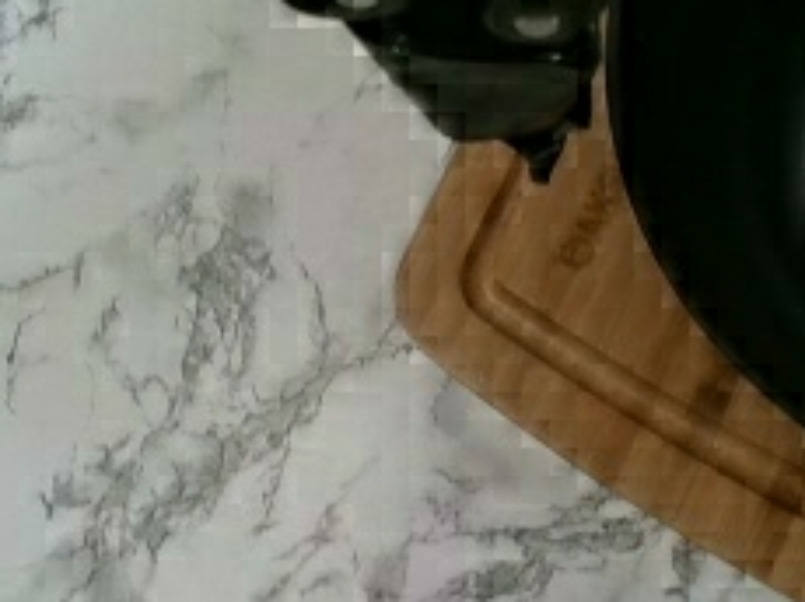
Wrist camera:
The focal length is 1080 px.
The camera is 0.251 meters above the work surface.
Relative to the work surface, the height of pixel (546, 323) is 0.019 meters.
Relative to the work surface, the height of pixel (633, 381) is 0.019 meters.
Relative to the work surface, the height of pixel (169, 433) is 0.000 meters.
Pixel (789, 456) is 0.017 meters above the work surface.
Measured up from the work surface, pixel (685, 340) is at 0.018 meters.
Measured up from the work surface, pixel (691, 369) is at 0.018 meters.
